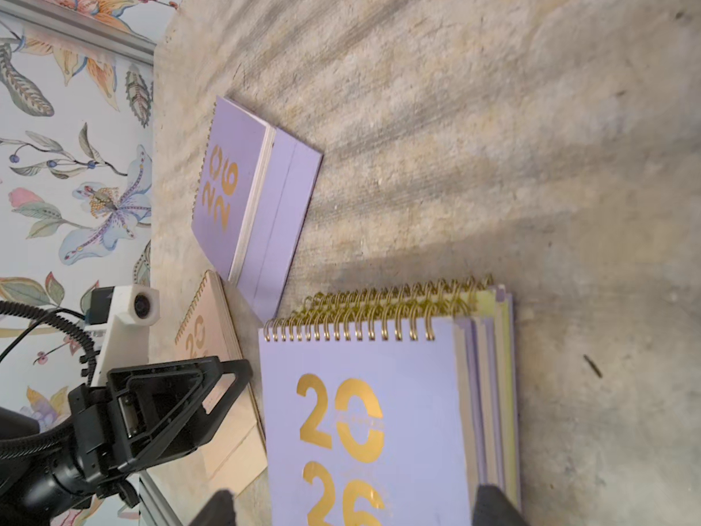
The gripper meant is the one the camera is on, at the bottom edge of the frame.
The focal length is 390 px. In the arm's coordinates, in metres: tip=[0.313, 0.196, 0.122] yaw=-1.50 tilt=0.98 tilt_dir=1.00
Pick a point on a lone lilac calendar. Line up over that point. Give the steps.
Lone lilac calendar: pixel (236, 189)
Spot straight below the gripper: (547, 436)
Offset right in the image ≈ -0.286 m
Offset up in the image ≈ 0.165 m
Image right, in the arm's axes = (cos(yaw), sin(yaw)) = (cos(-1.50), sin(-1.50)) = (0.071, -0.997)
Image up, in the arm's axes = (-sin(yaw), cos(yaw)) = (0.997, 0.071)
Move = offset right × image right + offset up × image up = -0.286 × (0.071, -0.997) + 0.165 × (0.997, 0.071) = (0.144, 0.297) m
Goal = tip + move = (0.313, 0.196) + (0.144, 0.297) = (0.457, 0.493) m
Length of the move = √(0.144² + 0.297²) = 0.330 m
Lined up already (within 0.02 m)? 0.330 ≥ 0.02, so no
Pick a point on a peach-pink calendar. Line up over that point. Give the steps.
Peach-pink calendar: pixel (206, 326)
Spot straight below the gripper: (547, 436)
Offset right in the image ≈ -0.368 m
Offset up in the image ≈ 0.038 m
Image right, in the arm's axes = (cos(yaw), sin(yaw)) = (cos(-1.50), sin(-1.50)) = (0.071, -0.997)
Image up, in the arm's axes = (-sin(yaw), cos(yaw)) = (0.997, 0.071)
Move = offset right × image right + offset up × image up = -0.368 × (0.071, -0.997) + 0.038 × (0.997, 0.071) = (0.012, 0.370) m
Goal = tip + move = (0.313, 0.196) + (0.012, 0.370) = (0.325, 0.566) m
Length of the move = √(0.012² + 0.370²) = 0.370 m
Lined up already (within 0.02 m)? 0.370 ≥ 0.02, so no
